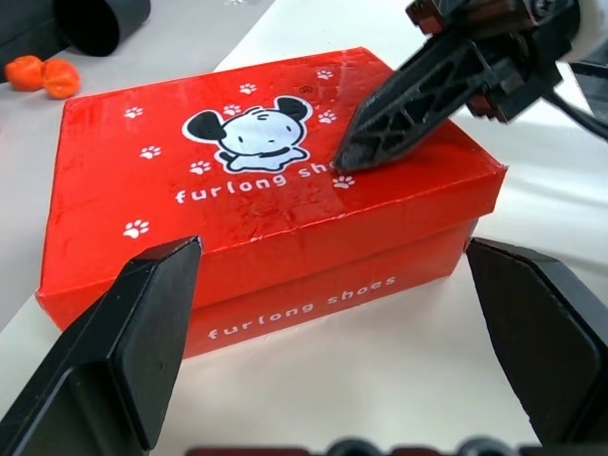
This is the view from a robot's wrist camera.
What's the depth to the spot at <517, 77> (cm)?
15.9 centimetres

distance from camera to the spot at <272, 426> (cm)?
17.4 centimetres

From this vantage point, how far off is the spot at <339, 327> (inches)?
8.2 inches

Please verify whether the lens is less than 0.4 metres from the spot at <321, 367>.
yes

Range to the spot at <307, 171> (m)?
0.180 metres

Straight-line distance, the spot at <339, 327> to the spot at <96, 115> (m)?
0.178 metres

